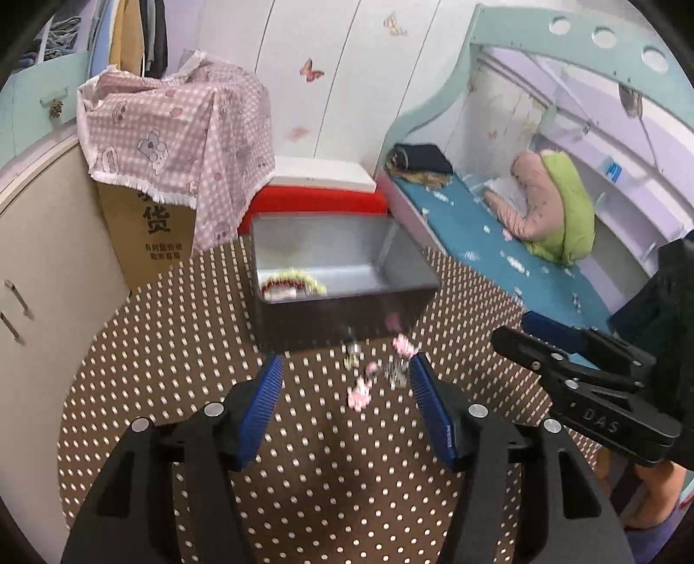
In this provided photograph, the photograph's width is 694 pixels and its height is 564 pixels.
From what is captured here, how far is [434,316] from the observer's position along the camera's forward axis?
278 millimetres

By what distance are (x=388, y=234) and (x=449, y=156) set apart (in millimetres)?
1619

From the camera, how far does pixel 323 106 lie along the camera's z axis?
1.17 meters

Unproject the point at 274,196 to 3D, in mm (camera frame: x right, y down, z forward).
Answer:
(-331, -425, 1128)

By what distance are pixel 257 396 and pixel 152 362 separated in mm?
154

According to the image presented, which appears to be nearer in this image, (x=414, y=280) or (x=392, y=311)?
(x=392, y=311)

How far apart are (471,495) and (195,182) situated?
75.6 centimetres

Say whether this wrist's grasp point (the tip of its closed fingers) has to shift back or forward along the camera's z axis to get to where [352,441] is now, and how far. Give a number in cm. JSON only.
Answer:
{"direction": "forward", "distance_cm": 4.2}

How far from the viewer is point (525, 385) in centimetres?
23.7

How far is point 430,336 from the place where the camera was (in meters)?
0.26

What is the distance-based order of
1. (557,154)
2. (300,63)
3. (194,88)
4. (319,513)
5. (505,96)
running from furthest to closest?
(505,96), (557,154), (300,63), (194,88), (319,513)

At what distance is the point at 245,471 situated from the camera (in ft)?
0.46

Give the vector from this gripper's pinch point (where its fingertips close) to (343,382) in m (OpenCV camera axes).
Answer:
(-0.003, 0.038, 0.074)

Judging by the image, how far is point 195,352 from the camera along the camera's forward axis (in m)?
0.19

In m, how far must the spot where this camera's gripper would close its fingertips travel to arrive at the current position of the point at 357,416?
0.08

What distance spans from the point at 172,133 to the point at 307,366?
659 millimetres

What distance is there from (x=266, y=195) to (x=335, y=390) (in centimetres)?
110.3

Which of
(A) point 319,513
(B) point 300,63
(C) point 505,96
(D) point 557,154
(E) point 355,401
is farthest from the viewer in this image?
(C) point 505,96

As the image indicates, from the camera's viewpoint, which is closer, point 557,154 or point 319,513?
point 319,513

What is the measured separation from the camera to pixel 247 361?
196 millimetres

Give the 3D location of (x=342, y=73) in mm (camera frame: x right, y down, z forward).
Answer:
(-32, -1109, 1041)

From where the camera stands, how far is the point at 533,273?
103.0 cm

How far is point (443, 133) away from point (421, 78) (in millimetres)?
396

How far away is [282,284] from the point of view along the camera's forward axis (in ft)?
0.81

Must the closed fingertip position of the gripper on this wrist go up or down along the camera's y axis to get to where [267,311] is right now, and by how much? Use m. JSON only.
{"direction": "up", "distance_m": 0.022}

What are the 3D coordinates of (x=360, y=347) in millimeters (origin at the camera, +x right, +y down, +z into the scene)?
(10, 47, 221)

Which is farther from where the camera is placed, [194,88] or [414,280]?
[194,88]
